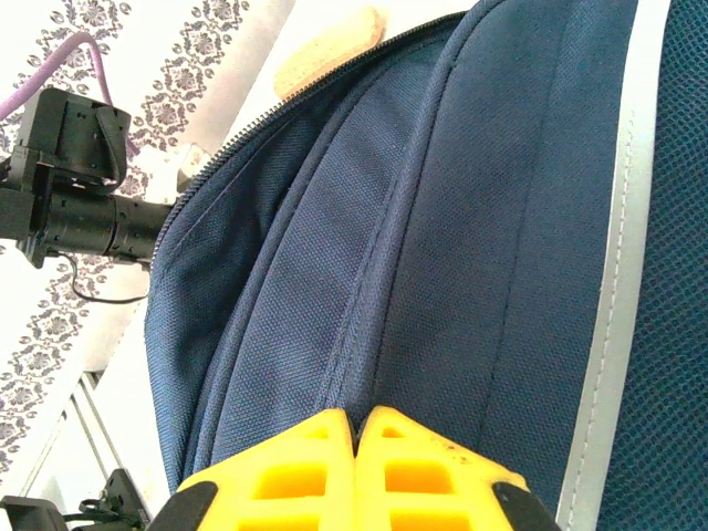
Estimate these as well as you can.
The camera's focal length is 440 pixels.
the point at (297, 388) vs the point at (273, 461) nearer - the point at (273, 461)
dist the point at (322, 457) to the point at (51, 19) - 26.2 inches
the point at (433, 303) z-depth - 4.7 inches
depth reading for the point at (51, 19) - 20.5 inches
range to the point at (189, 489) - 2.4 inches
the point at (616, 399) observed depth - 4.8 inches
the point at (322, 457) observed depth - 2.8 inches
